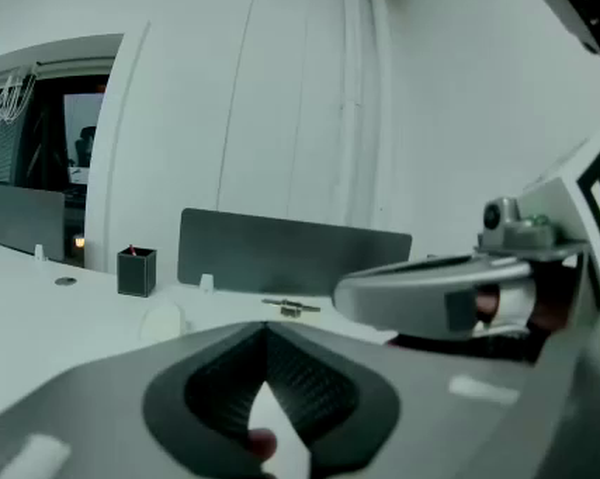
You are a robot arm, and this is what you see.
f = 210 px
Q: Distance, pixel [370, 129] to pixel [298, 49] in millimetres? Format: JSON
A: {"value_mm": 523}
Q: Is the distance from the camera to pixel [342, 320] smaller than the distance from the camera to pixel [76, 313]? Format: JSON
A: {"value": false}
Q: What distance separates pixel [340, 187] from pixel [425, 180] in millimetres? Format: JSON
A: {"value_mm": 394}
Q: How far off is pixel [370, 129] from whoever took this picture in millimetres? Format: JSON
A: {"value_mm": 966}
Q: What's the length of the vector from pixel [222, 259] to pixel [76, 313] in millimetres? Format: JSON
A: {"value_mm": 390}
